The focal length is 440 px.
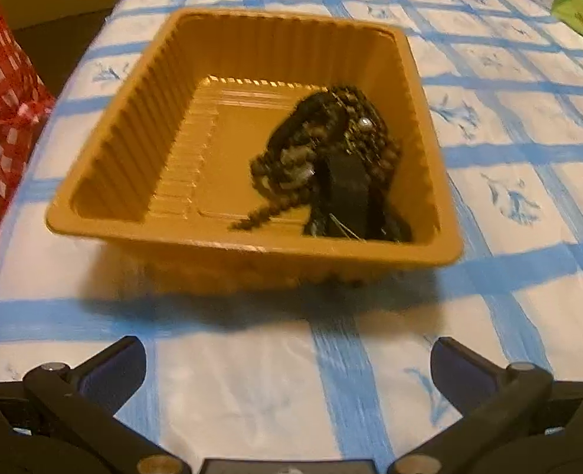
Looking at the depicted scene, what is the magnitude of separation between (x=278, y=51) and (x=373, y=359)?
288mm

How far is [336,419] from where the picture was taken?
0.681 feet

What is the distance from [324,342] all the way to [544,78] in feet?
1.474

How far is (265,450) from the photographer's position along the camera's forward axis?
0.196 metres

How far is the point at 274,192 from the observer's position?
302mm

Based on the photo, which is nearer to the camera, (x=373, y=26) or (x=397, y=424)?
(x=397, y=424)

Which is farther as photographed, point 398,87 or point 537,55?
point 537,55

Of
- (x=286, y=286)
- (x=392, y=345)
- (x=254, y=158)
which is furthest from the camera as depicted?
(x=254, y=158)

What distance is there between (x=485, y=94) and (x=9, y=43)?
825 mm

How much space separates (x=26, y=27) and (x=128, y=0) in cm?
172.9

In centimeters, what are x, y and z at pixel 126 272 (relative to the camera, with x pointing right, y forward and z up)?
(-10.2, 25.9, -2.2)

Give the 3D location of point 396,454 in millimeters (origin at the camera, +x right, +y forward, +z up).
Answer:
(52, 196, -109)

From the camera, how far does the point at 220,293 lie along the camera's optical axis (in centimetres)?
25.4

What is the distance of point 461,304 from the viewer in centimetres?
25.5

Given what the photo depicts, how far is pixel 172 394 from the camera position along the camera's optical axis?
0.696ft

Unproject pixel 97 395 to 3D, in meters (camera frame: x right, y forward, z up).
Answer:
(-0.050, 0.101, -0.041)

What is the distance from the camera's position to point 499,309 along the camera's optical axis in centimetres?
25.2

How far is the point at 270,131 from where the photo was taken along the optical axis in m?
0.352

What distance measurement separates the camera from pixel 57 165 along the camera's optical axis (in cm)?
32.3

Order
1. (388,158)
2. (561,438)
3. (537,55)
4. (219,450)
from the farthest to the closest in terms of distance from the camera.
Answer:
(537,55), (388,158), (219,450), (561,438)

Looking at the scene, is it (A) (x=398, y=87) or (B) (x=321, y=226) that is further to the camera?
(A) (x=398, y=87)

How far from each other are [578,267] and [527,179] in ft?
0.305

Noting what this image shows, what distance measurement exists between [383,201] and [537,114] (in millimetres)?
276
